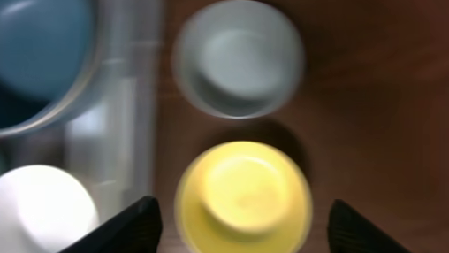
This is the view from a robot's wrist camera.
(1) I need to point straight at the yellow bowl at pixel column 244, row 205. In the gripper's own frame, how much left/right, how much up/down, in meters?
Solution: The in-plane displacement from the gripper axis to the yellow bowl at pixel column 244, row 205 amounts to 0.003 m right and 0.142 m down.
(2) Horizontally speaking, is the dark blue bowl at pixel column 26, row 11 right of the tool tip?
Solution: No.
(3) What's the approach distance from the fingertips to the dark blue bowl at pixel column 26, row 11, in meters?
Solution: The approach-axis offset between the TCP and the dark blue bowl at pixel column 26, row 11 is 0.244 m.
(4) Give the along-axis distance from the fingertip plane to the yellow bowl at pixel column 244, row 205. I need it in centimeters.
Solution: Measured along the approach axis, the fingertips are short of the yellow bowl at pixel column 244, row 205 by 16.7 cm.
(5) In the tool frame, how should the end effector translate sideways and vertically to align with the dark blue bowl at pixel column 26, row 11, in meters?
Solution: To line the gripper up with the dark blue bowl at pixel column 26, row 11 in its own frame, it should move 0.228 m left and 0.047 m up.
